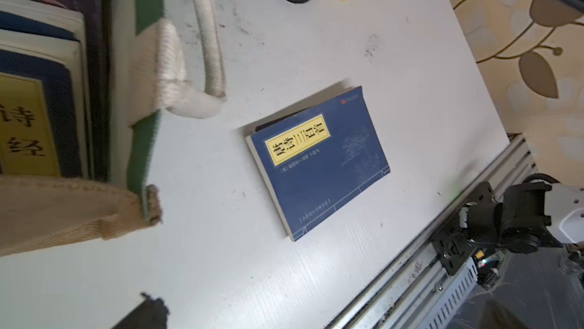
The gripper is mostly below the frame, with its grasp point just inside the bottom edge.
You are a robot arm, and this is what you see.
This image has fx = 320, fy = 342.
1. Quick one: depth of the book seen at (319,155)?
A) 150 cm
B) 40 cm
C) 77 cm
B
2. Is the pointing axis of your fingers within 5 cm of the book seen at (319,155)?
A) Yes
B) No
B
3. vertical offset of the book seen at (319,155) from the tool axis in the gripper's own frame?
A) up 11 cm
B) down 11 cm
B
